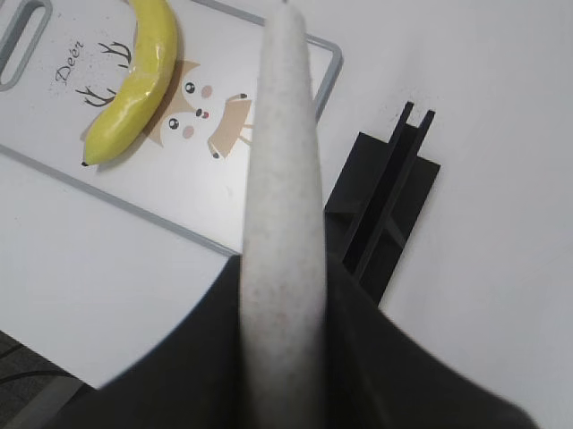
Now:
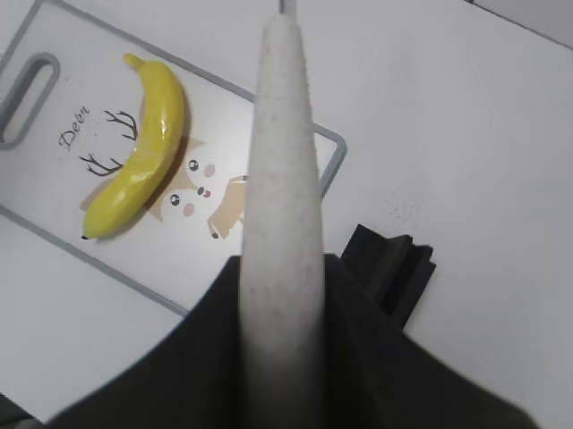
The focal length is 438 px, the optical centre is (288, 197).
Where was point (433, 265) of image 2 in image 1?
[438, 166]
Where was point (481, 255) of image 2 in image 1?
[486, 151]
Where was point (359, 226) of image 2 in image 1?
[360, 134]
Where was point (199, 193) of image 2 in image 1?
[197, 115]
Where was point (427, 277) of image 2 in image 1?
[433, 177]
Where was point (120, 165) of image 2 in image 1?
[116, 94]
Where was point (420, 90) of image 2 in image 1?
out of view
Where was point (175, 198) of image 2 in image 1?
[174, 122]
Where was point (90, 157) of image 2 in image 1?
[87, 90]
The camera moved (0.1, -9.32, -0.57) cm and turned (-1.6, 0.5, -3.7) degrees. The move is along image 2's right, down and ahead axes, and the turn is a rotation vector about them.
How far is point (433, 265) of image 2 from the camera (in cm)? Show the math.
Match in image 1: (438, 166)
Lens distortion: small
Corrected for the turn = (438, 166) rotated by (1.6, -0.5, 3.7) degrees = (436, 163)
Parallax in y = 163 - 265 = -102 px
Pixels from centre = 163 - 197 = -34 px
Depth = (focal length × move down - pixels from centre × move ahead) / parallax = (438 × (-9.32) - (-34) × (-0.57)) / (-102) = (-4082.16 - 19.38) / (-102) = -4101.54 / (-102) = 40.2 cm
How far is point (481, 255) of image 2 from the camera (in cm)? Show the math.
Match in image 1: (486, 151)
Lens distortion: small
Corrected for the turn = (486, 151) rotated by (1.6, -0.5, 3.7) degrees = (485, 152)
Parallax in y = 152 - 255 = -103 px
Pixels from centre = 152 - 197 = -45 px
Depth = (focal length × move down - pixels from centre × move ahead) / parallax = (438 × (-9.32) - (-45) × (-0.57)) / (-103) = (-4082.16 - 25.65) / (-103) = -4107.81 / (-103) = 39.9 cm
